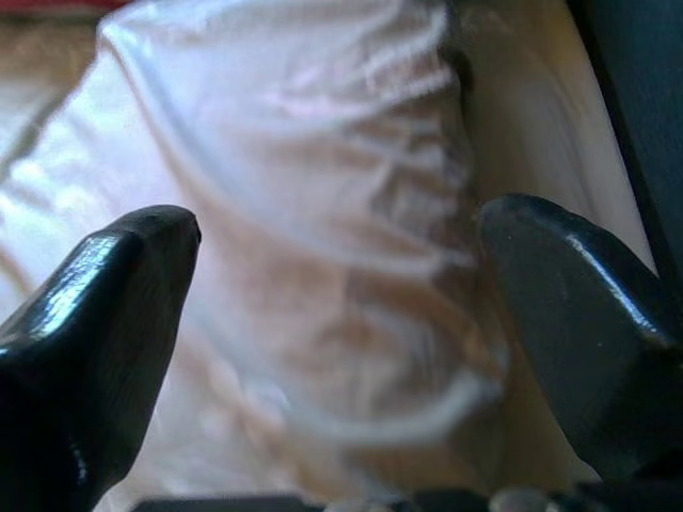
**72 centimetres: is the surface at (217, 85) farther than that from the camera? (yes/no)**
no

**16 centimetres: is the surface at (622, 81) farther than that from the camera? (yes/no)**
yes

**90 centimetres: is the surface at (248, 30) farther than that from the camera? (yes/no)**
no

**15 centimetres: is the surface at (462, 378) farther than that from the camera? (yes/no)**
yes

**40 centimetres: is the surface at (211, 132) farther than that from the camera? (yes/no)**
no

**6.6 centimetres: is the surface at (295, 422) farther than that from the camera? (yes/no)**
yes

**Quick one: depth of the surface at (41, 153)? Use a full sentence.**
The camera is separated from the surface at (41, 153) by 34.2 centimetres.

